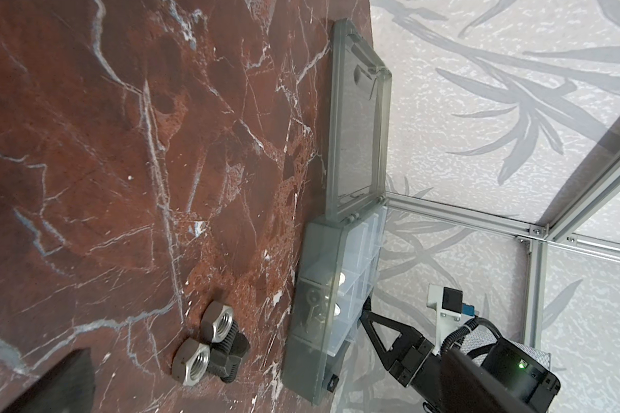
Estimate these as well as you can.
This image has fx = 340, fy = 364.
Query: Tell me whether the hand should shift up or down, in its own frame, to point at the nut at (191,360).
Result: down
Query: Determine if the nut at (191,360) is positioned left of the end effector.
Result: yes
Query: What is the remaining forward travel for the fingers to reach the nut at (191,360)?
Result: 84 mm
